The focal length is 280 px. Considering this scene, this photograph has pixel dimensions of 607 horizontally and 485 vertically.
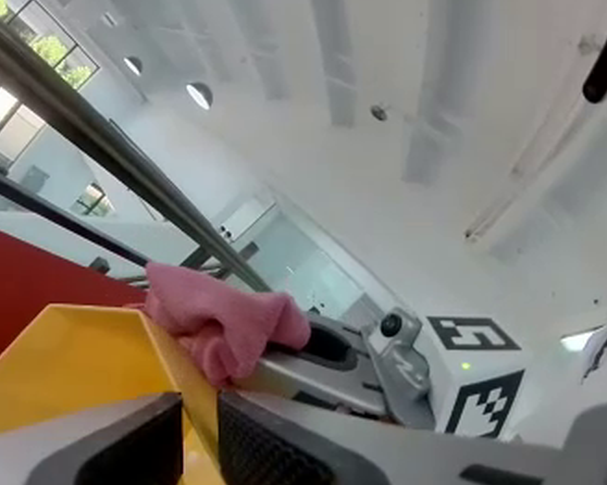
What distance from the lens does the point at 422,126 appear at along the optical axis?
133.99 inches

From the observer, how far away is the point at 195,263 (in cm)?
97.2

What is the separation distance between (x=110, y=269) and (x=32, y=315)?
2568 mm

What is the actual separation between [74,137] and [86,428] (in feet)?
1.811

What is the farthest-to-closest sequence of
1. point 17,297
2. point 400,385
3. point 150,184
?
1. point 150,184
2. point 17,297
3. point 400,385

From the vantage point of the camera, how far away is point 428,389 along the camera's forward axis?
0.536 ft

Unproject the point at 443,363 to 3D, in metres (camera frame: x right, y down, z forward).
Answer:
(0.087, 0.069, 0.164)

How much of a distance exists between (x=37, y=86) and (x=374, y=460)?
57.1 cm

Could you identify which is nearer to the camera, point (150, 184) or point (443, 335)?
point (443, 335)

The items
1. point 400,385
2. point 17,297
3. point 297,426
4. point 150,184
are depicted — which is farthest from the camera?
point 150,184

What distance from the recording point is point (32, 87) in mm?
274

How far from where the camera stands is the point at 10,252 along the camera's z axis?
26.6 cm

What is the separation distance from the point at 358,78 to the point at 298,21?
3.357ft

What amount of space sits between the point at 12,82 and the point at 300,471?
568mm

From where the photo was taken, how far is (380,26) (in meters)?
2.704

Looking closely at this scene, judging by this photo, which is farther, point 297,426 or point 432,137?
point 432,137

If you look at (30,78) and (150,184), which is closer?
(30,78)

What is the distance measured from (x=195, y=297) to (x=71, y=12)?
6727 mm

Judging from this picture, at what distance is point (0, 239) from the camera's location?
0.260m

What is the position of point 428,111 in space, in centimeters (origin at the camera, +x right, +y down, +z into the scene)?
(149.1, -145.5, 319.3)

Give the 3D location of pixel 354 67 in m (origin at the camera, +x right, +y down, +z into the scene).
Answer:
(0.743, -2.133, 3.349)

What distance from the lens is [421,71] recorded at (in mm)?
2846

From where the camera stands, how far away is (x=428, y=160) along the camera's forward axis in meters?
3.731
